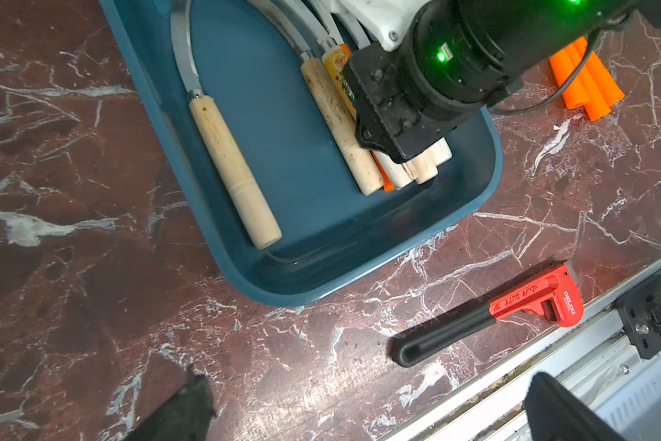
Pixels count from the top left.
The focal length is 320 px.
- How far must the end effector move forward until its tips are level with the tray at 324,286? Roughly is fine. Write numbers in words.
- eleven centimetres
- Tell me if the tray at 324,286 is further right than the fingers. Reply YES or NO.
- NO
